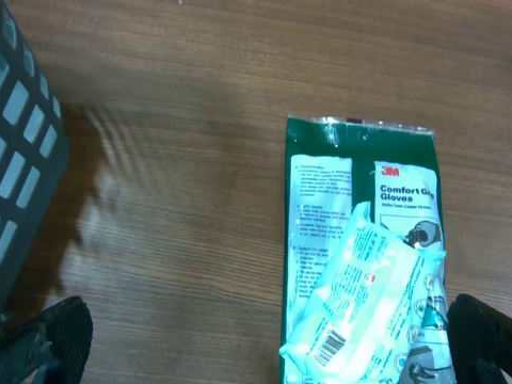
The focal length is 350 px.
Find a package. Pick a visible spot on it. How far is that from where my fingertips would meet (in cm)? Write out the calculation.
Where the fingertips would meet: pixel (269, 315), depth ~ 9.5 cm
Package: pixel (354, 332), depth ~ 22.4 cm
Ahead = object depth - fingertip depth = 22.4 - 9.5 = 12.9 cm
Right of the fingertips ~ 5.4 cm
Down from the fingertips ~ 5.7 cm
Distance = sqrt(ahead**2 + right**2 + down**2) = sqrt(12.9**2 + 5.4**2 + 5.7**2) = 15.1 cm
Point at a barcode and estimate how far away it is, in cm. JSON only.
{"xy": [333, 342], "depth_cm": 22.4}
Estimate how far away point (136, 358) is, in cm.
24.0
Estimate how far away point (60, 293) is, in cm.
24.8
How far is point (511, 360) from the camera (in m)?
0.07
